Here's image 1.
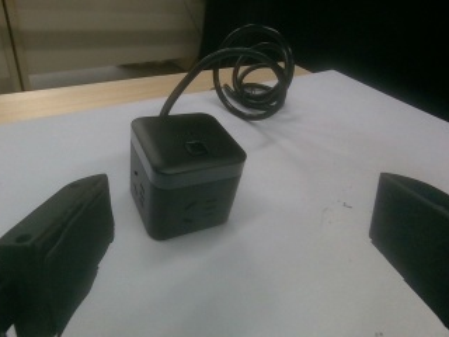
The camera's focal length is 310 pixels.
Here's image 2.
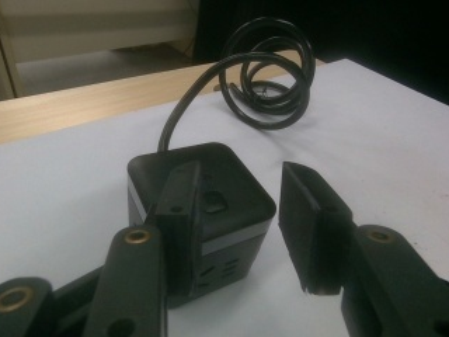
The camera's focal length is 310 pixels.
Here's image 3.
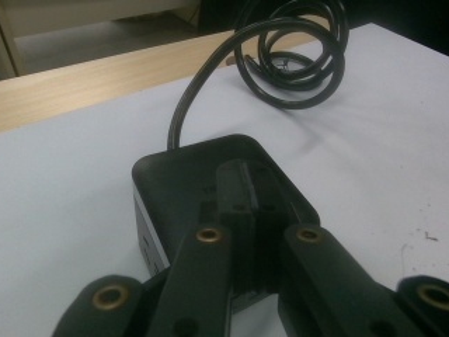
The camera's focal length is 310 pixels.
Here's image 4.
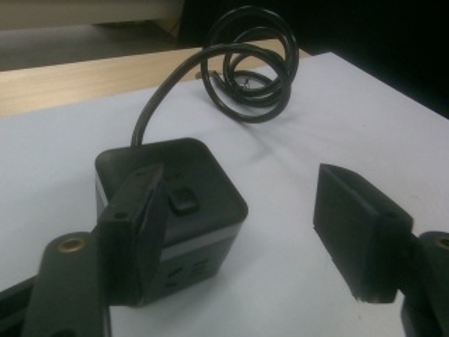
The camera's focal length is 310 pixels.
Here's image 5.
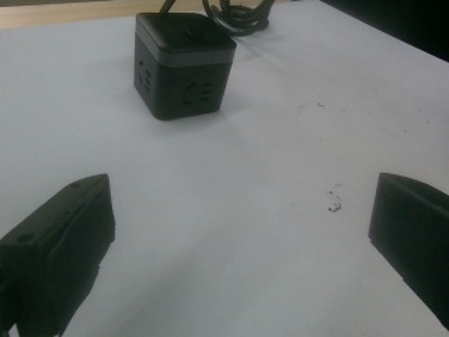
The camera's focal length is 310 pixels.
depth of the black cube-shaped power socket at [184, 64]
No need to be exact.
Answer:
Maybe 20 centimetres.
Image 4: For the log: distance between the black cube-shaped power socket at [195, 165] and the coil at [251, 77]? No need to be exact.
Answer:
About 24 centimetres apart.
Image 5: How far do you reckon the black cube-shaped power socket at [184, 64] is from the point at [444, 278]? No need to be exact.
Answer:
It's about 18 centimetres.
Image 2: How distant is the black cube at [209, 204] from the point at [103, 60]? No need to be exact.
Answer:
175 centimetres or so.
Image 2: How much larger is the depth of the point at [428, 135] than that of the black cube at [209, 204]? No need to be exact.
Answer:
22 centimetres behind.
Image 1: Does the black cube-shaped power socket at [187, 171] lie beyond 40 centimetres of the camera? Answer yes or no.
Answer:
No
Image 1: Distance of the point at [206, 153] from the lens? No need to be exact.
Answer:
It's roughly 18 centimetres from the lens.
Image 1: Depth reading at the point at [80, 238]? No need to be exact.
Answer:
Somewhere near 7 centimetres.
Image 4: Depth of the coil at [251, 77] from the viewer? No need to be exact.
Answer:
37 centimetres or so.
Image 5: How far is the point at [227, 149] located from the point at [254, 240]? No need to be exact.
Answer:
roughly 8 centimetres
